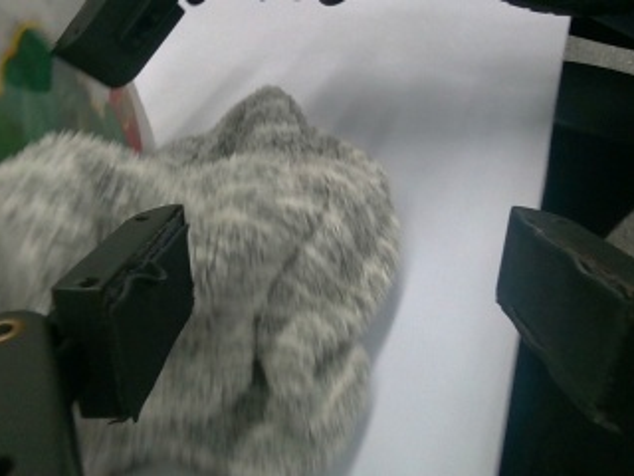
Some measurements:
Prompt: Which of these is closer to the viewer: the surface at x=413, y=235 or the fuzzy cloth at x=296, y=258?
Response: the fuzzy cloth at x=296, y=258

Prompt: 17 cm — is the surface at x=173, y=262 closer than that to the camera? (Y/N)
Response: Y

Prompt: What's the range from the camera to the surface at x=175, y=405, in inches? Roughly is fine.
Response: about 6 in

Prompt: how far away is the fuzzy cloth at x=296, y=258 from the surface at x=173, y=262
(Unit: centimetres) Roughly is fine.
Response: about 10 cm

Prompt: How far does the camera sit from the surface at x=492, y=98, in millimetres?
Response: about 286 mm

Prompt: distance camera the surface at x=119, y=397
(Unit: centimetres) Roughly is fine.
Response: about 7 cm

